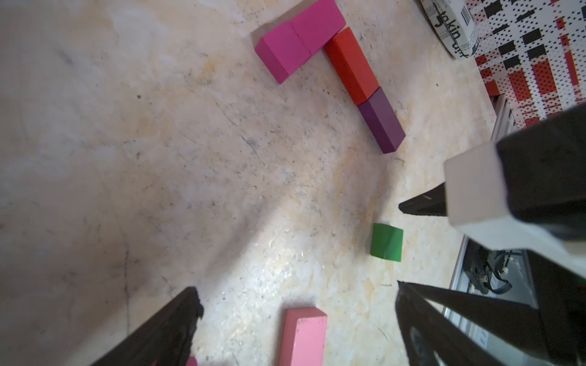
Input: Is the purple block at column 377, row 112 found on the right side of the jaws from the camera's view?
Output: Yes.
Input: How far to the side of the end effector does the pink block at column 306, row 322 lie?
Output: 0.8cm to the right.
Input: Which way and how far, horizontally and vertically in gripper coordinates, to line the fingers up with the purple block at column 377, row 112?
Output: 8.2cm to the right, 5.3cm up.
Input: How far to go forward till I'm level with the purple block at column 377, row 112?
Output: 14.9cm.
